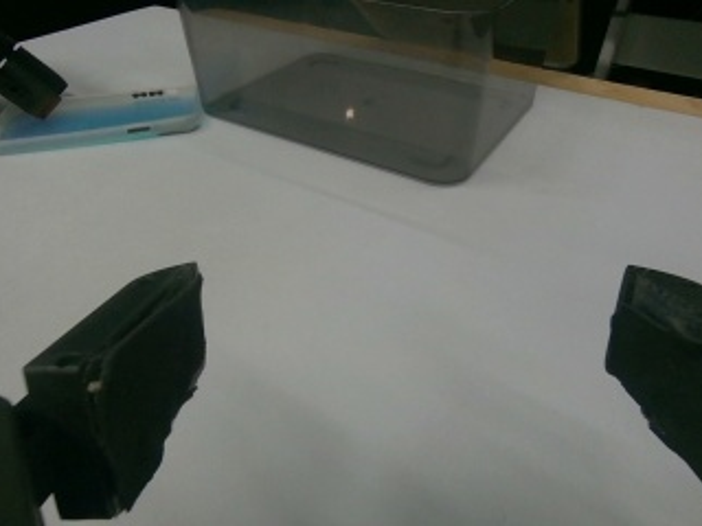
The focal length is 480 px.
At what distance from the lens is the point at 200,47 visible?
1.089 feet

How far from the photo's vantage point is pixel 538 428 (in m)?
0.17

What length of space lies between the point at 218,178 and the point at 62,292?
0.11 meters

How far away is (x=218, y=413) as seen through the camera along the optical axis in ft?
0.59

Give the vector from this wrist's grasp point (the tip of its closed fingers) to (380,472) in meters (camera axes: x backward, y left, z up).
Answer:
(-0.049, 0.000, -0.065)

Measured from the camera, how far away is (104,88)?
41.9 centimetres

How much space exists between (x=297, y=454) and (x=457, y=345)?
79 mm

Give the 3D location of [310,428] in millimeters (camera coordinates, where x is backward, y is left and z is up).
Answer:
(-174, 15, -61)

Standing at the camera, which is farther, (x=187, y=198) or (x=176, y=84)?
(x=176, y=84)

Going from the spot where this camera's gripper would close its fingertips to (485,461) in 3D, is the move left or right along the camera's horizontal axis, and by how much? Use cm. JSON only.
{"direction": "right", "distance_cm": 3.6}

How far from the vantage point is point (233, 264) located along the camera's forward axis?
242 mm

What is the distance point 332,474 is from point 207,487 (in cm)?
4.2

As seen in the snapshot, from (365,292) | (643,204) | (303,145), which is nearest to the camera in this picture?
(365,292)

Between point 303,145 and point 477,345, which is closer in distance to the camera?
point 477,345

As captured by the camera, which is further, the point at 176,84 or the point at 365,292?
the point at 176,84

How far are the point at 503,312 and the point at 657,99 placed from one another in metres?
0.35

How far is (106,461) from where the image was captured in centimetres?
6.2

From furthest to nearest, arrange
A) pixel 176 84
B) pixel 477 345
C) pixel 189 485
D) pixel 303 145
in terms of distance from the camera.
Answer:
1. pixel 176 84
2. pixel 303 145
3. pixel 477 345
4. pixel 189 485

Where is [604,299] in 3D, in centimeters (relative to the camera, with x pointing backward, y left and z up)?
(-21.7, -11.7, -1.7)

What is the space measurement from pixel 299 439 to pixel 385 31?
205mm

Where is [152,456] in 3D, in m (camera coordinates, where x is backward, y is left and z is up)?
(-0.072, 0.030, -0.029)

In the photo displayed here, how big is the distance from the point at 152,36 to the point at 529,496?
1.893 ft

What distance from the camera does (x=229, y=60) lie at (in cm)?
32.4

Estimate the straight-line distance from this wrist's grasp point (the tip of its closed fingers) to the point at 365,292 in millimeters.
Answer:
112

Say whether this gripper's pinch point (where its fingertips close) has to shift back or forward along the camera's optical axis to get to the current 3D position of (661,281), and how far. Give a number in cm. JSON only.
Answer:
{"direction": "back", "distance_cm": 3.4}

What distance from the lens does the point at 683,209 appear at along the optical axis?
0.876 feet

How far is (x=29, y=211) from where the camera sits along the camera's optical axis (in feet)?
0.92
